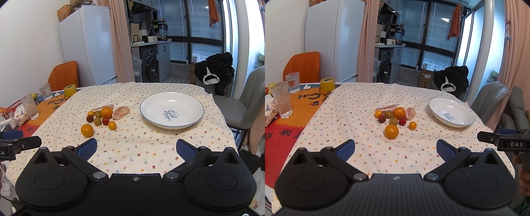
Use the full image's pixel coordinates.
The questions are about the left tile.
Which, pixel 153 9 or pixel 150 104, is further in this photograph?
pixel 153 9

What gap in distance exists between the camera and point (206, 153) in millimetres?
75

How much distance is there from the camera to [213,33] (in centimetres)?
189.0

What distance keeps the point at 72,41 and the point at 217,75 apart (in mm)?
1557

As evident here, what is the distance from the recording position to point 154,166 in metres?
0.255

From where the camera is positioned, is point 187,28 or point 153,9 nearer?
point 153,9

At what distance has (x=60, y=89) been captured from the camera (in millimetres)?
1233

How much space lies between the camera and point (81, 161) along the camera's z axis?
0.067m

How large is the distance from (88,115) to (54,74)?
1.213 metres

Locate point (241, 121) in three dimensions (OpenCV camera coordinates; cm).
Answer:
(85.3, 10.0, 72.8)

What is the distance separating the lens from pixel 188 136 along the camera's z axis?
30.4cm

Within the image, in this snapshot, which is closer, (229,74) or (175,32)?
(229,74)

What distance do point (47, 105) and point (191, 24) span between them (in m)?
2.959

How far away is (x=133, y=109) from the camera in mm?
460

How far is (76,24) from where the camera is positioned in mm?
913

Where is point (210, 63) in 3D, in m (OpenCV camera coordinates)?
(0.764, -0.478, 1.042)

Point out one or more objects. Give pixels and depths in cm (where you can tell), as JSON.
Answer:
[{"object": "small orange fruit", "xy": [112, 125], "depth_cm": 37.3}, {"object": "empty white plate", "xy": [171, 110], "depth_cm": 42.5}, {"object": "grey chair", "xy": [245, 108]}]

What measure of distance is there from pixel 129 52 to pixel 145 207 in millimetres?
1541
